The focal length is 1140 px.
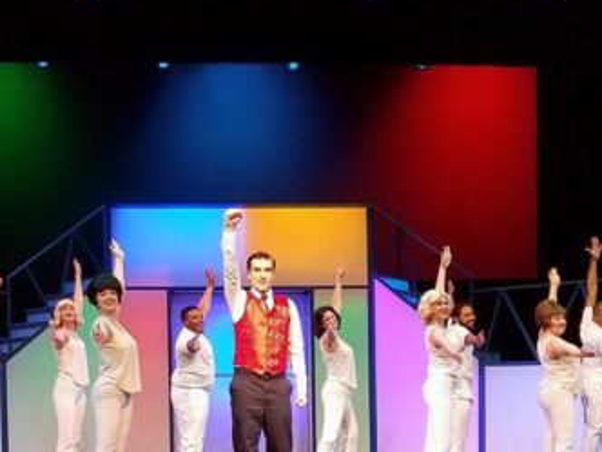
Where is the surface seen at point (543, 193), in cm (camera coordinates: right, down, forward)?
(294, -40, 1397)

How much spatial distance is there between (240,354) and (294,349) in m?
0.77

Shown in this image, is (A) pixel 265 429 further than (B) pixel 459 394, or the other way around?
(B) pixel 459 394

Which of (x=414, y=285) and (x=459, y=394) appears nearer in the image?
(x=459, y=394)

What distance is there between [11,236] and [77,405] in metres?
5.31

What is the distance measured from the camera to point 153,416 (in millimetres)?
11200

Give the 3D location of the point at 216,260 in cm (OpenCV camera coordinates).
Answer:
(-85, 35, 1139)

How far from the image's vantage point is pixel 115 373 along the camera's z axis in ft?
21.4

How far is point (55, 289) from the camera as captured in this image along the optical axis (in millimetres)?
13303

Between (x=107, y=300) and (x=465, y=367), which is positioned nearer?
(x=107, y=300)

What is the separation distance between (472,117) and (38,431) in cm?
673

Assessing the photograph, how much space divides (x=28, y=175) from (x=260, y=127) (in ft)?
9.43

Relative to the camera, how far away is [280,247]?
11.7 meters

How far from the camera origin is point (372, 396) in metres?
11.4

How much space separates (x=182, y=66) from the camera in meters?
13.9

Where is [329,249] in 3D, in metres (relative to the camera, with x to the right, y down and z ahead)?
(0.29, 0.24, 11.67)

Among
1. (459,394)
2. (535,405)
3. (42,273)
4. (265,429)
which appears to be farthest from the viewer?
(42,273)

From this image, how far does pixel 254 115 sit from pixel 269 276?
304 inches

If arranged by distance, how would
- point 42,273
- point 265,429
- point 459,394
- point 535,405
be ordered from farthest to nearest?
point 42,273 → point 535,405 → point 459,394 → point 265,429

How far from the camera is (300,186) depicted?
14.0 metres

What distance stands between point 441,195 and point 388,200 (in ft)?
2.23

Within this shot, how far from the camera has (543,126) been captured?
545 inches

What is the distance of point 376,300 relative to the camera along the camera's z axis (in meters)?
11.5
